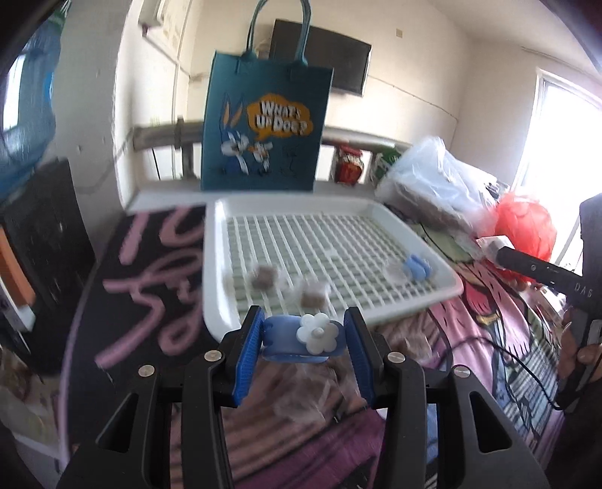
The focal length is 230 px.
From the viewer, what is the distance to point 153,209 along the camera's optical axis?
352 mm

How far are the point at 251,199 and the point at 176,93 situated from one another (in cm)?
86.6

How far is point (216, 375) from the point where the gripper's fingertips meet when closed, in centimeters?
6.8

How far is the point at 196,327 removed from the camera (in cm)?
19.4

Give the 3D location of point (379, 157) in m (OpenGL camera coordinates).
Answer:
(0.220, 0.271, -0.597)

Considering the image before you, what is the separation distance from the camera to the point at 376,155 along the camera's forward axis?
0.631 metres

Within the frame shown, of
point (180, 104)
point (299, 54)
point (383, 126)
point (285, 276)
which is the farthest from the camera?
point (383, 126)

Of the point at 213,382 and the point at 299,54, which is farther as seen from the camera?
the point at 299,54

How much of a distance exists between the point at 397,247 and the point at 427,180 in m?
0.260

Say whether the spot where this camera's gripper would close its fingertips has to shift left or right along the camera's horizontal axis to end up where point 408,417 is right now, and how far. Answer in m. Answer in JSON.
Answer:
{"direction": "right", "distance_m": 0.029}

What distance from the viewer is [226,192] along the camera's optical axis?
1.478ft

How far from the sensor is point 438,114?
173.1 centimetres

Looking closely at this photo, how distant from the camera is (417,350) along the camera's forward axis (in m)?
0.191

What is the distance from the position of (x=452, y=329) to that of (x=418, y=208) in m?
0.313

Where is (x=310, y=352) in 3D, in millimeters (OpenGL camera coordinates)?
(4, -45, -99)

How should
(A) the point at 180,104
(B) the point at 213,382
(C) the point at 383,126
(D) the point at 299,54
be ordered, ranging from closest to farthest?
1. (B) the point at 213,382
2. (D) the point at 299,54
3. (A) the point at 180,104
4. (C) the point at 383,126

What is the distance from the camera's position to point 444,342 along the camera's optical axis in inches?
8.71

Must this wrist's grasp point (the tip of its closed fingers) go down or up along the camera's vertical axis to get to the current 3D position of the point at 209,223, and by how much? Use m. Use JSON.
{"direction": "up", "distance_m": 0.072}

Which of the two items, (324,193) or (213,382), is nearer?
(213,382)

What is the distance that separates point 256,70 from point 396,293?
464 millimetres

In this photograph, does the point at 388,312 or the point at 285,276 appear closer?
the point at 388,312

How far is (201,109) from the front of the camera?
3.865ft

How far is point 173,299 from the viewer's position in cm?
21.3

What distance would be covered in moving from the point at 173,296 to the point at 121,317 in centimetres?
6.5

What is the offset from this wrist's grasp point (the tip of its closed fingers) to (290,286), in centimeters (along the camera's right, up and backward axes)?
(-1.3, -0.1, -11.7)

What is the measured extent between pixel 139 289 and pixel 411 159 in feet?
1.910

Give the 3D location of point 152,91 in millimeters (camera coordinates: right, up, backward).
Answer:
(-418, 450, -424)
